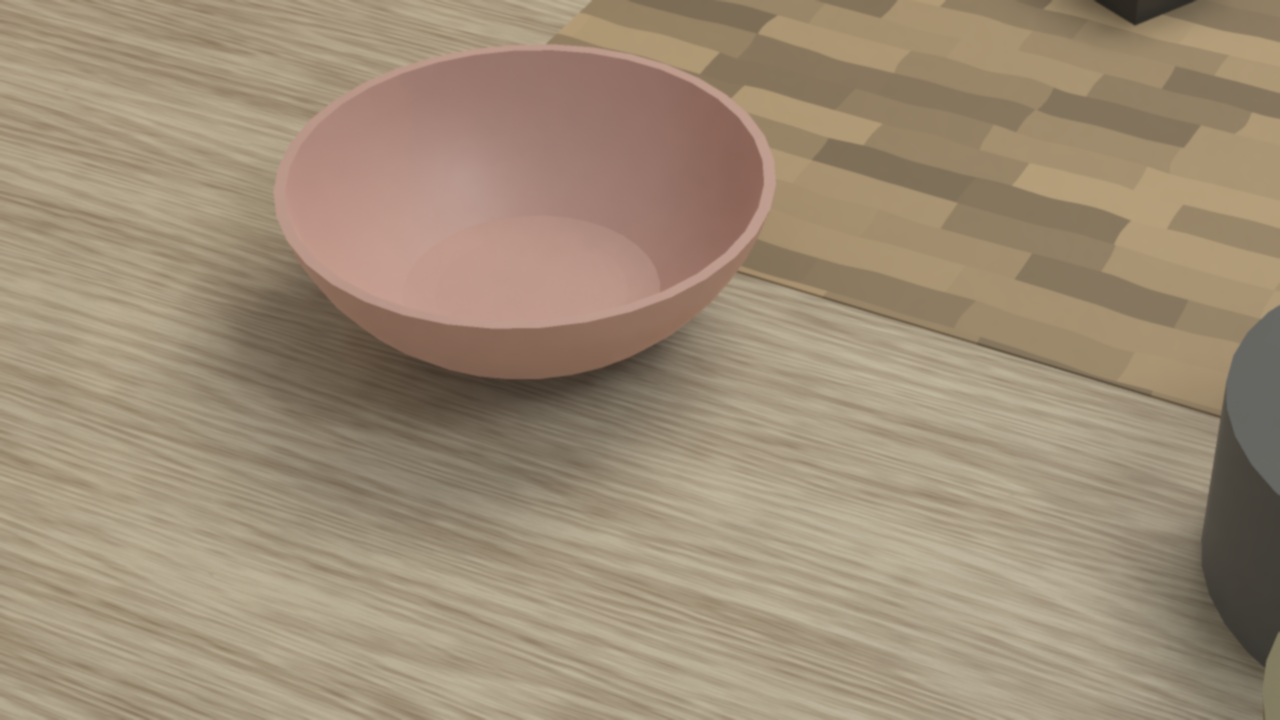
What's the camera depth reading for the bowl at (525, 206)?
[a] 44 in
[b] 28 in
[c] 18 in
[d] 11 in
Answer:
[b] 28 in
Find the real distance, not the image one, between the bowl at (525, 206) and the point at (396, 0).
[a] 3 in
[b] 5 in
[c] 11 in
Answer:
[b] 5 in
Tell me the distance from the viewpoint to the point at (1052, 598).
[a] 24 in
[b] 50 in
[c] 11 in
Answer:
[a] 24 in
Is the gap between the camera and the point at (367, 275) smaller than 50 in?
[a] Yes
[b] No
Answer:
[a] Yes
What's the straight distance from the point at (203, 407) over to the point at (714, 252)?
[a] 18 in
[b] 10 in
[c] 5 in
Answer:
[c] 5 in
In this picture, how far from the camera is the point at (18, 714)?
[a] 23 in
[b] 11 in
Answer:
[a] 23 in
